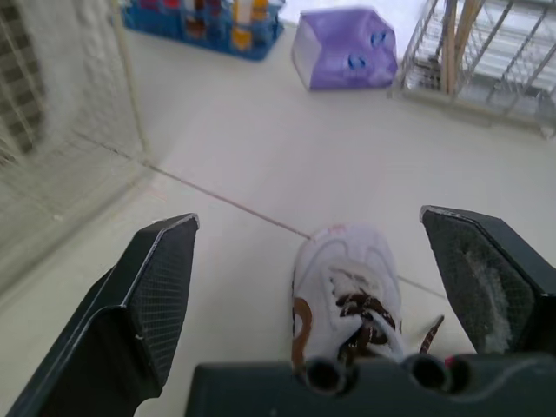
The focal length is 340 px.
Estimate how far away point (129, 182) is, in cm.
30.2
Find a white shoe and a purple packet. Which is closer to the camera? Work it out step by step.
White shoe: at (343, 291), depth ≈ 21.0 cm
Purple packet: at (343, 48), depth ≈ 40.3 cm
Compare the depths: 21.0 < 40.3
Answer: white shoe
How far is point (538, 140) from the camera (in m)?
0.435
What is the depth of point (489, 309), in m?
0.070
